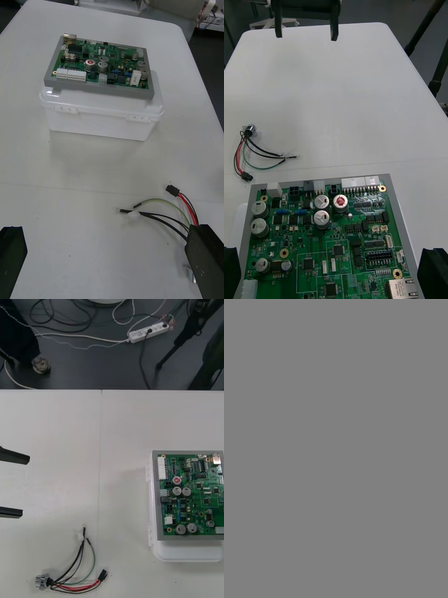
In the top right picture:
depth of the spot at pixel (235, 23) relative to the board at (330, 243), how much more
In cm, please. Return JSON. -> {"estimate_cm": 291.4}
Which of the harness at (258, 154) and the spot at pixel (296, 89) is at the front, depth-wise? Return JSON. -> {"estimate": "harness at (258, 154)"}
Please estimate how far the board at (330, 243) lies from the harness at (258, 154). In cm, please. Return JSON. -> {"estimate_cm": 33.3}
